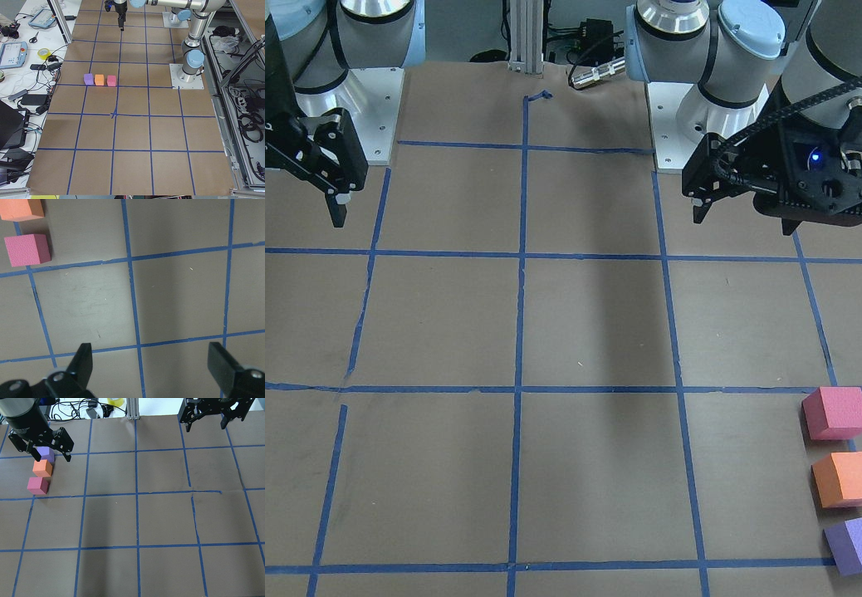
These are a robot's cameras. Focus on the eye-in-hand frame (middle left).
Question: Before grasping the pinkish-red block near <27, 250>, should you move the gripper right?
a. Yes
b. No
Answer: b

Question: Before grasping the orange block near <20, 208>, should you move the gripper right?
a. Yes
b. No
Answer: b

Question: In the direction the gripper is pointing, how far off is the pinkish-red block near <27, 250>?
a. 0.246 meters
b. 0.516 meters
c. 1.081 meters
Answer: a

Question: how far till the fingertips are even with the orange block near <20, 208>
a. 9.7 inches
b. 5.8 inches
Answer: a

